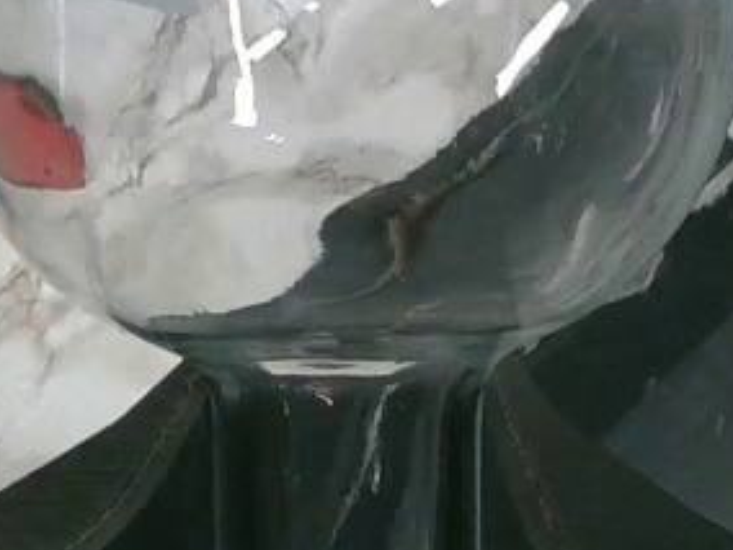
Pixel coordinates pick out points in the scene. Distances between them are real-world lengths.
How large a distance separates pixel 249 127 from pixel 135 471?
33mm

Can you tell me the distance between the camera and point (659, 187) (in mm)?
107

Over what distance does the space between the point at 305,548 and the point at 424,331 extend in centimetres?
3.0

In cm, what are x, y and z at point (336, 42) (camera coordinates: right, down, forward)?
(-0.3, -2.0, 8.8)

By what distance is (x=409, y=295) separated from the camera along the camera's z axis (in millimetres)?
100

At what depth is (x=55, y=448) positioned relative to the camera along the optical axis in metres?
0.353

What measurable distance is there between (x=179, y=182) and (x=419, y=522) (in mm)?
49

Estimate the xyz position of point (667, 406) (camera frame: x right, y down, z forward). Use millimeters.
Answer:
(133, 58, 443)

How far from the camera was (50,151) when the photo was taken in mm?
94

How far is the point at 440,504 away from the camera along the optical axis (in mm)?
116

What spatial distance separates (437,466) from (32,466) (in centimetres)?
27.0

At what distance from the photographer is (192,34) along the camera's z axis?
0.284 ft

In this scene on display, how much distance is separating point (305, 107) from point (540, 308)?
3.5 centimetres

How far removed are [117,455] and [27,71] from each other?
0.122ft

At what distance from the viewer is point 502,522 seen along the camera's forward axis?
0.096 meters

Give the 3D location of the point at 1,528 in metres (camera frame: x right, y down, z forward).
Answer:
(-0.029, 0.020, 0.081)

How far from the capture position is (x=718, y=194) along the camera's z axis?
41.4 cm

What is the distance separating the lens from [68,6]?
87 mm
